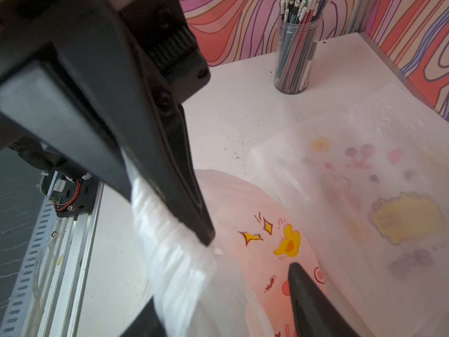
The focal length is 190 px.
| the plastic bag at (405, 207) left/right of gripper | right |
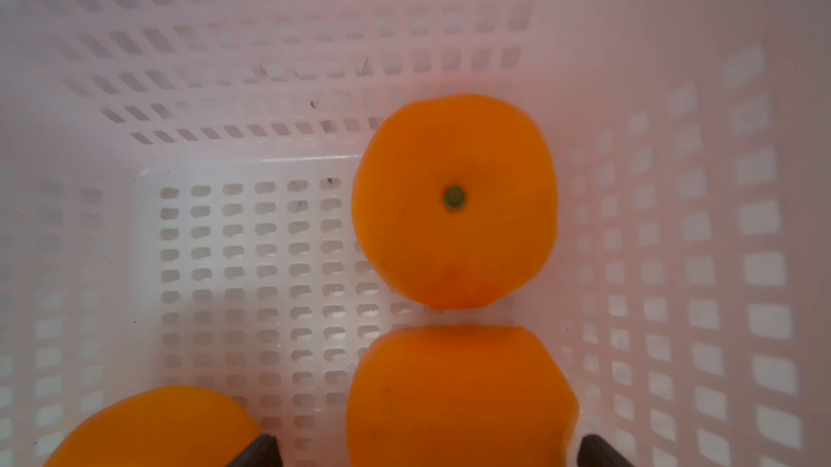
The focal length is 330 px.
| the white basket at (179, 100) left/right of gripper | left |
